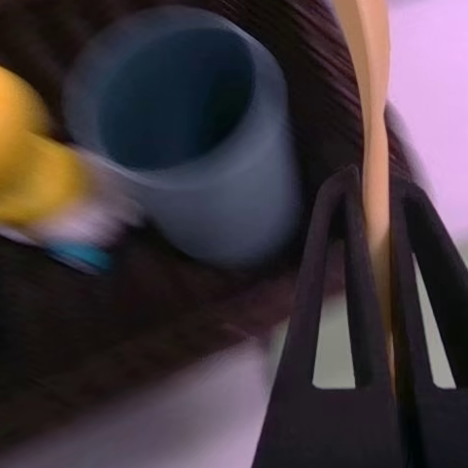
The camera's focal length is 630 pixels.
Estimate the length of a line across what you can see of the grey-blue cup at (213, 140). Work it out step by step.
Actual size ~ 13.2 cm
Opposite edges: (110, 29), (295, 229)
Size in pixels = sqrt((295 - 110)**2 + (229 - 29)**2) = 272 px
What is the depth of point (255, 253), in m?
0.306
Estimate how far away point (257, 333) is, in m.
0.214
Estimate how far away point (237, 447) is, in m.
0.290
